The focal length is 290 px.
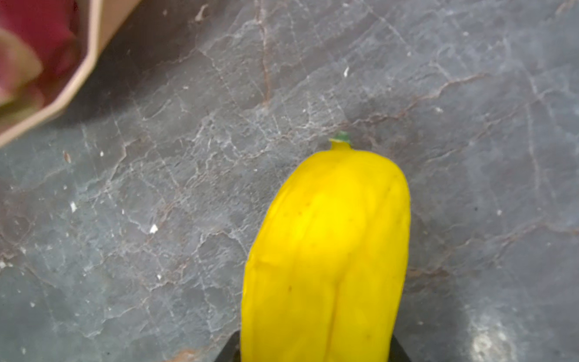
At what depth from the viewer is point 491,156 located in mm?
93

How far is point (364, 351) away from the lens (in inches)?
2.54

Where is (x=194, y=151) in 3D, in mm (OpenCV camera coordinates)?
(-42, -12, 136)

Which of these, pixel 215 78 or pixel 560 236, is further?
pixel 215 78

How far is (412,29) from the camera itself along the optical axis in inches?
4.08

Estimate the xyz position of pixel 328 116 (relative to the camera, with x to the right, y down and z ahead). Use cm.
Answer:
(1.6, -2.4, 11.4)

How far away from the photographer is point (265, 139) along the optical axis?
12.4 cm

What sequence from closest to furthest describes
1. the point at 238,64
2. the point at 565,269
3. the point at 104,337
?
the point at 565,269, the point at 238,64, the point at 104,337

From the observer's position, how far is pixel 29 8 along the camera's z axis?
4.19 inches

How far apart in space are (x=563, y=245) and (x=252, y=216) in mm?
110

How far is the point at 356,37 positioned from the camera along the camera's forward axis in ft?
0.364

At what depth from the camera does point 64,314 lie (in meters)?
0.164

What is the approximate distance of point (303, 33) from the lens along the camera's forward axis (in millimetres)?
118

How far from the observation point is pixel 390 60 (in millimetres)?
106

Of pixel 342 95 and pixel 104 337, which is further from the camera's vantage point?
pixel 104 337

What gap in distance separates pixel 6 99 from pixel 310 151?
10.8 cm

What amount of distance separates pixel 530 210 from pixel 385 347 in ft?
0.217

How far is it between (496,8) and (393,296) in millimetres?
97

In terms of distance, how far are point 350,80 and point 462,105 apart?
41 millimetres

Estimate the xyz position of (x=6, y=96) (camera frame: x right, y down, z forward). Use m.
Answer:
(-0.097, -0.027, 0.109)

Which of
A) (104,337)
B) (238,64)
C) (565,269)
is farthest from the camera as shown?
(104,337)

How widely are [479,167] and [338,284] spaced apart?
67mm
